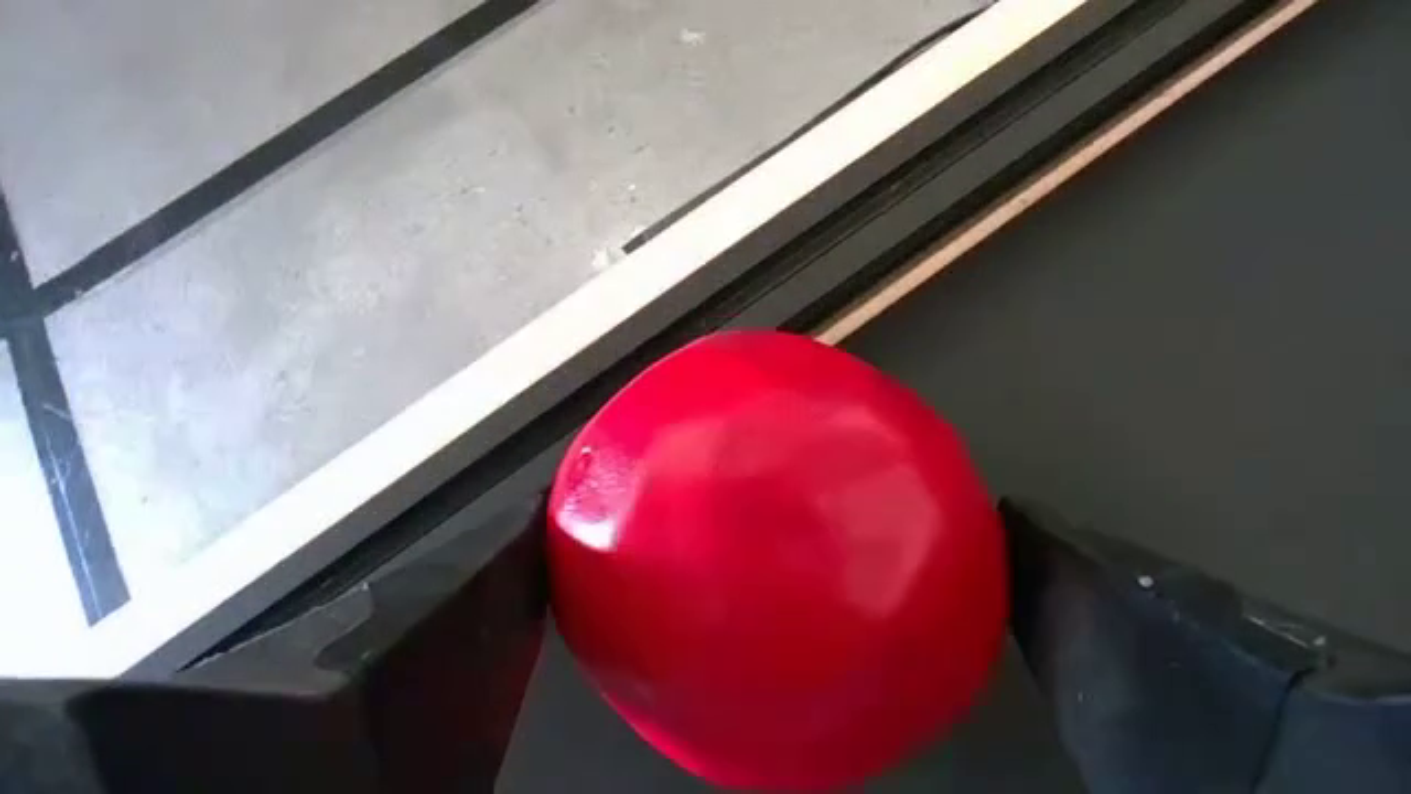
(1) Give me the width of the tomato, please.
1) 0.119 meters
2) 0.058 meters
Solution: 2) 0.058 meters
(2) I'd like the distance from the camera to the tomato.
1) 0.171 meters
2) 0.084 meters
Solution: 2) 0.084 meters
